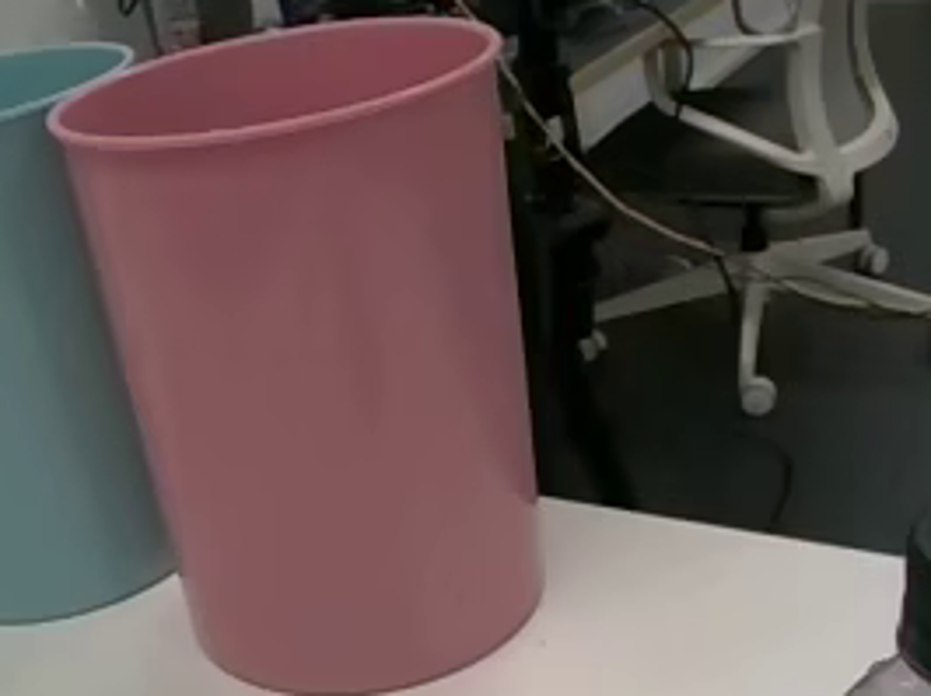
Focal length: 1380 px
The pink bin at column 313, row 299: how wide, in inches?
Looks like 5.6 inches.
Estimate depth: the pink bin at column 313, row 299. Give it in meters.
Approximately 0.446 meters.
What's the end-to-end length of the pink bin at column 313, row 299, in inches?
I make the pink bin at column 313, row 299 about 10.5 inches.
